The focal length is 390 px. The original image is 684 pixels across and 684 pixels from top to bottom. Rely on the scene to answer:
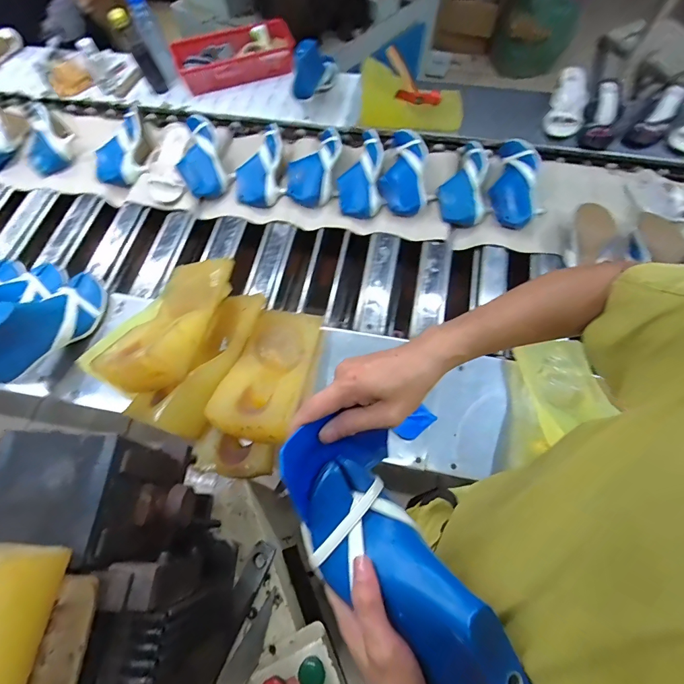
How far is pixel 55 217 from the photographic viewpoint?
95.5cm

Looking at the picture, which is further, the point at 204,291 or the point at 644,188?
the point at 644,188

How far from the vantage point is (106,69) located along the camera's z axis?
109.2cm

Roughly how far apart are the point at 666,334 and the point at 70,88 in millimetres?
1441

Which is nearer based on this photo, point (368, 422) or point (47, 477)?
point (368, 422)

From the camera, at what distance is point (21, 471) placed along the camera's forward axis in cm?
38.4

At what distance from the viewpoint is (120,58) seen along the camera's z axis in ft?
3.582

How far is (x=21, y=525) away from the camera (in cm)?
35.3

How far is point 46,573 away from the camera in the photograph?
0.311m

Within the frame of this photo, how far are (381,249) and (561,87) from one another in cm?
60.8

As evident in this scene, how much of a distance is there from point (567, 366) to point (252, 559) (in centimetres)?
67.5

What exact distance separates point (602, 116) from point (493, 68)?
111.7 cm

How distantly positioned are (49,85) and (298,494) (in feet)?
4.524

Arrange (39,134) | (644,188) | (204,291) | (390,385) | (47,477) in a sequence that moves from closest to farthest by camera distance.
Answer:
(390,385), (47,477), (204,291), (644,188), (39,134)

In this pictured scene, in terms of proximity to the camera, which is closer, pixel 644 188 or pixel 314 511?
pixel 314 511

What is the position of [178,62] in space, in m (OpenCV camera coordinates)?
(-0.445, -0.758, 1.046)

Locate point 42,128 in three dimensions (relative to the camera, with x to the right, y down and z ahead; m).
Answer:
(-0.752, -0.534, 0.966)

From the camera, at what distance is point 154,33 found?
3.181ft

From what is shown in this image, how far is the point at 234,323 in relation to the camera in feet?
2.446

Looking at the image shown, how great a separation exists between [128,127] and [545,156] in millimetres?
1093

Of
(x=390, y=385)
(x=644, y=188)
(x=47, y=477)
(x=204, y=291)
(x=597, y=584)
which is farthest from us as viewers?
(x=644, y=188)

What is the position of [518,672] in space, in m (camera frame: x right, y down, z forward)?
(0.127, 0.238, 0.277)

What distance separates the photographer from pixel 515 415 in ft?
2.414
